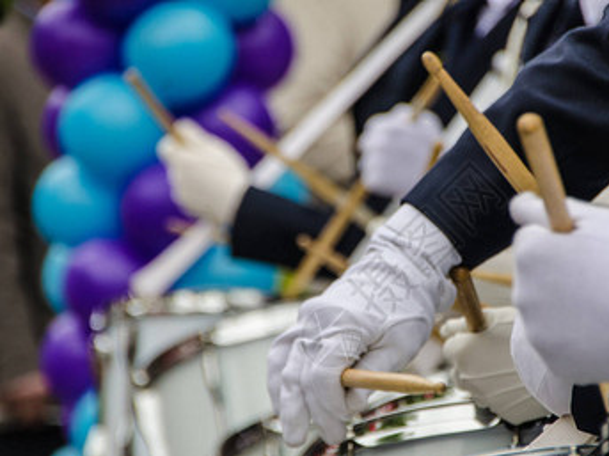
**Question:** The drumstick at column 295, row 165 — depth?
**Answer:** 97.2 inches

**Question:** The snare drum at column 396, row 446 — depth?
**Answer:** 65.0 inches

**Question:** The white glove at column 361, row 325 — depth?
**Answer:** 64.9 inches

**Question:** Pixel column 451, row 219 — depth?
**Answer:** 65.5 inches

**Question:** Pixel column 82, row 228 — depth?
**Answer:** 103.5 inches

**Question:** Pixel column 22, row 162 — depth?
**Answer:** 126.3 inches

